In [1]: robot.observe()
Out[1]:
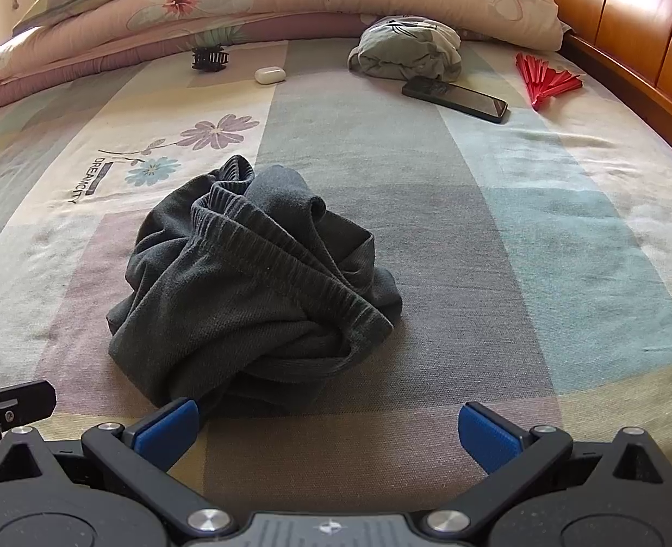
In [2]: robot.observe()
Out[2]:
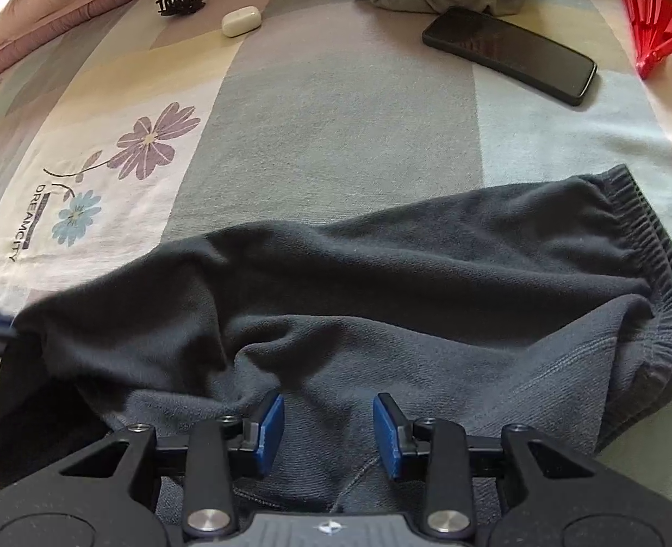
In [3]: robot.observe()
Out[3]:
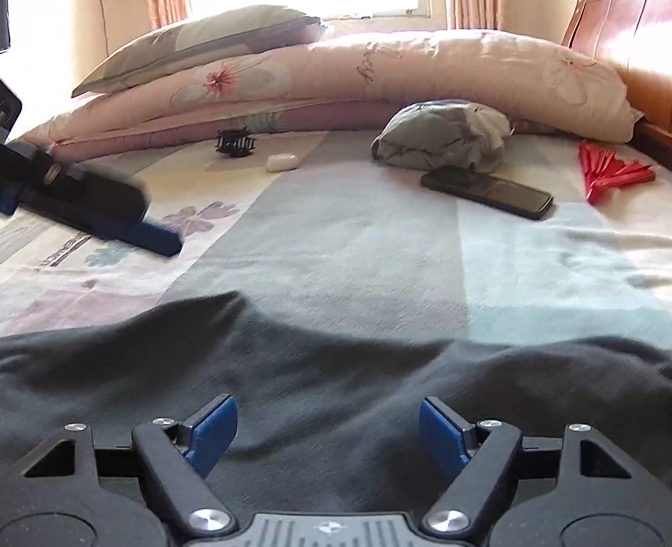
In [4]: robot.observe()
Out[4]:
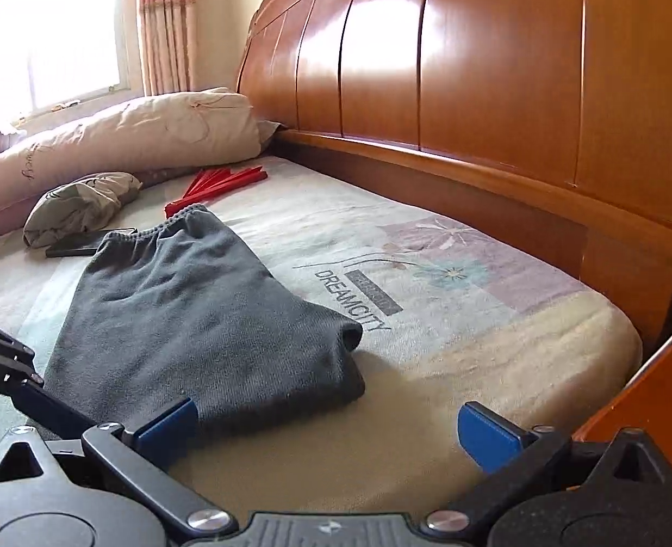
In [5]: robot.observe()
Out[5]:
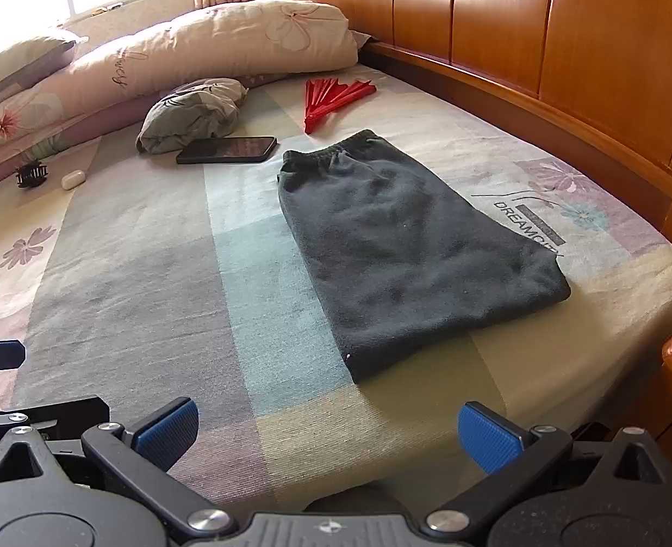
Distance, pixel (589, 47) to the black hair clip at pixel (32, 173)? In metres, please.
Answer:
1.037 metres.
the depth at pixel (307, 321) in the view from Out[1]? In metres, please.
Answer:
0.199 metres.
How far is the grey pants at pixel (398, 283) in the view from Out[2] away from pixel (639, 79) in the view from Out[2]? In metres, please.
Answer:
0.330 metres.
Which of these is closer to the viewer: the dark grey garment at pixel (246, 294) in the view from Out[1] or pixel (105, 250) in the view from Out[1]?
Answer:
The dark grey garment at pixel (246, 294) in the view from Out[1].
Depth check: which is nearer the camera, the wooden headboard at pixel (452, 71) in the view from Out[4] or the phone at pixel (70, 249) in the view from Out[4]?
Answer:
The wooden headboard.
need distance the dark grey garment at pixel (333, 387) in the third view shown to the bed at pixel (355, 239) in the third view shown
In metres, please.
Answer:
0.192 metres.
